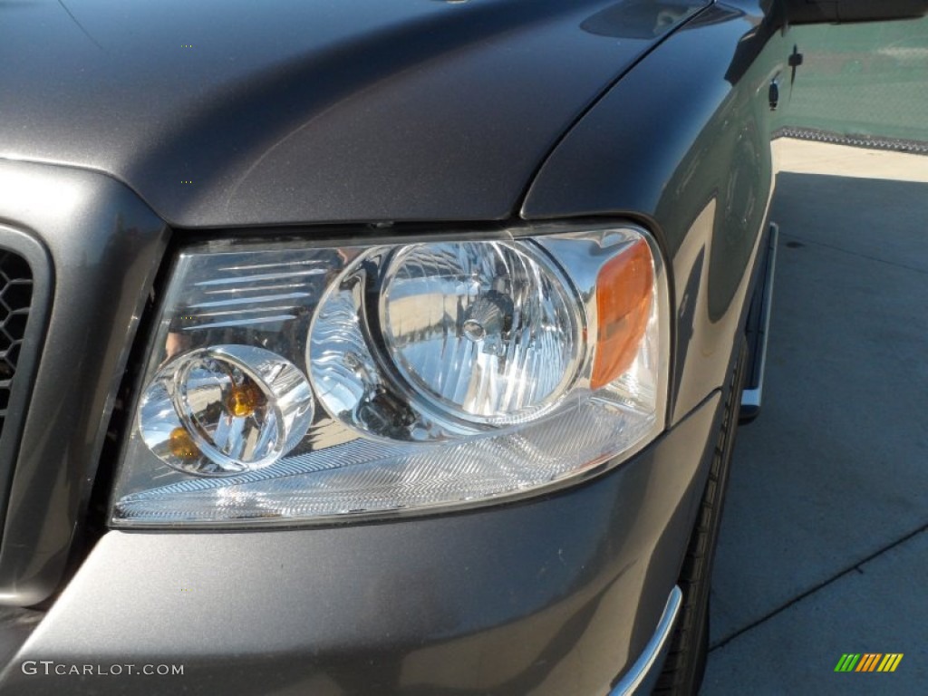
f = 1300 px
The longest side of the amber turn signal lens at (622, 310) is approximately 123 mm.
